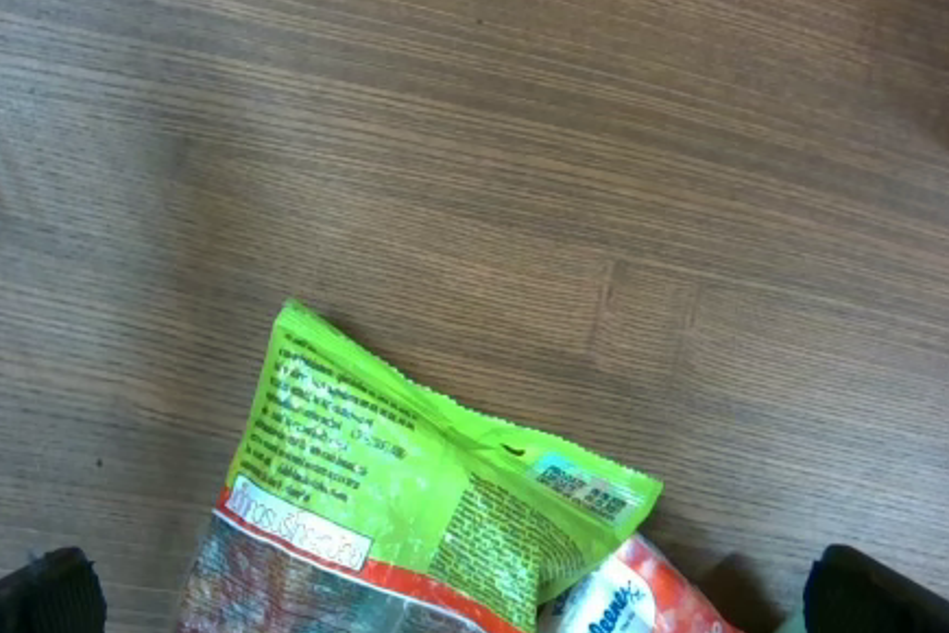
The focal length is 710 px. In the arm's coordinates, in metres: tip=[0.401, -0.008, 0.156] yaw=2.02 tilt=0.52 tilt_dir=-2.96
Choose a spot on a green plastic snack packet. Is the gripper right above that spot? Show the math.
Green plastic snack packet: at (415, 516)
Where the gripper would land: (392, 459)
Gap right in the image ~ 0.007 m
Gap up in the image ~ -0.018 m
Image right, in the arm's axes = (cos(yaw), sin(yaw)) = (cos(2.02), sin(2.02)) = (-0.434, 0.901)
Image up, in the arm's axes = (-sin(yaw), cos(yaw)) = (-0.901, -0.434)
Move = gap right * image right + gap up * image up = 0.007 * (-0.434, 0.901) + (-0.018) * (-0.901, -0.434) = (0.013, 0.014) m
New position = tip + move = (0.401, -0.008) + (0.013, 0.014) = (0.414, 0.006) m
Length of the move = sqrt(0.013**2 + 0.014**2) = 0.019 m
Lined up (within 0.02 m)? 0.019 < 0.02, so yes
